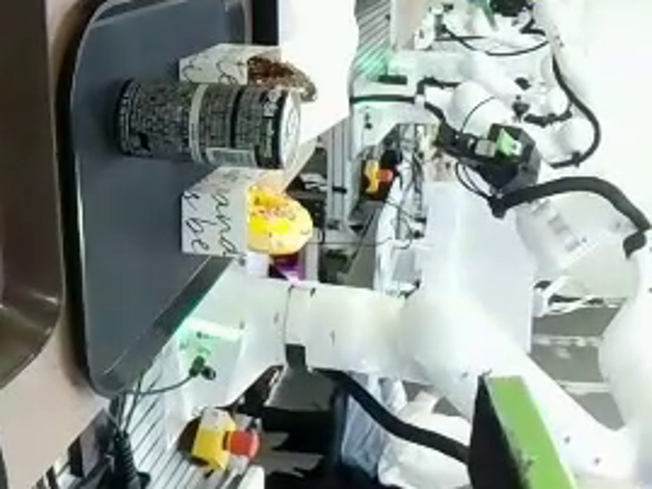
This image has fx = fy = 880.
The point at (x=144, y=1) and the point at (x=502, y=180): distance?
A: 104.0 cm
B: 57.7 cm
A
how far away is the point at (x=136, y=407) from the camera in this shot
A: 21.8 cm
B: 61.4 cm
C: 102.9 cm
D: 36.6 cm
C
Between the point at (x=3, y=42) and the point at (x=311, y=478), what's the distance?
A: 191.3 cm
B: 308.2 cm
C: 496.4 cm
B
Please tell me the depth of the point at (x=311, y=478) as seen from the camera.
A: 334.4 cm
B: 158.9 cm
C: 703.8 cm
A
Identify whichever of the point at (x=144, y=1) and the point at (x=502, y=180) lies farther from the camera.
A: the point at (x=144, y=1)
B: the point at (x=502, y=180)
B
